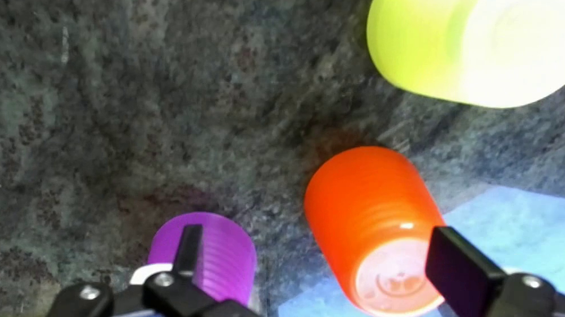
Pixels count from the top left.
**Question:** depth from camera for the orange cup near <370, 208>
(in millimetres) Digits only.
**Answer:** 203

**Question:** How far should the jaws open to grab the orange cup near <370, 208> (millimetres)? Digits only.
**Answer:** 60

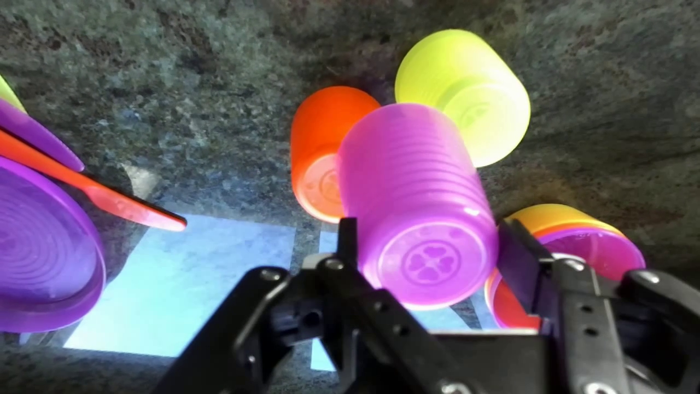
**Question:** depth from camera for the yellow cup near <455, 77>
(in millimetres) Digits only.
**Answer:** 217

